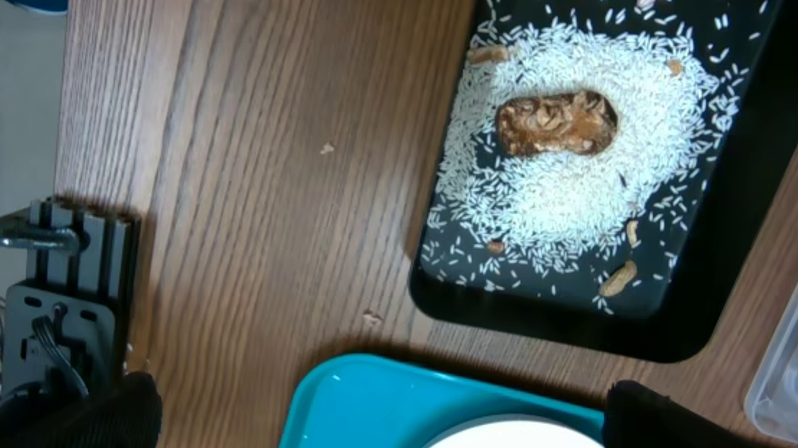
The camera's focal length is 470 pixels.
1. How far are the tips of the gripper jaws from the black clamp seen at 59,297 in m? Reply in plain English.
The distance from the fingertips to the black clamp seen at 59,297 is 0.283 m.
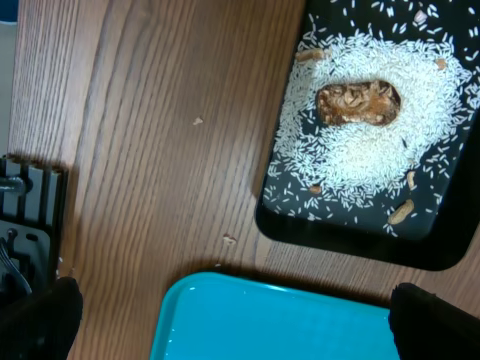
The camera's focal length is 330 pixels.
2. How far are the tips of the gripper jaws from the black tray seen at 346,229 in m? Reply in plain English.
The distance from the fingertips to the black tray seen at 346,229 is 0.240 m.
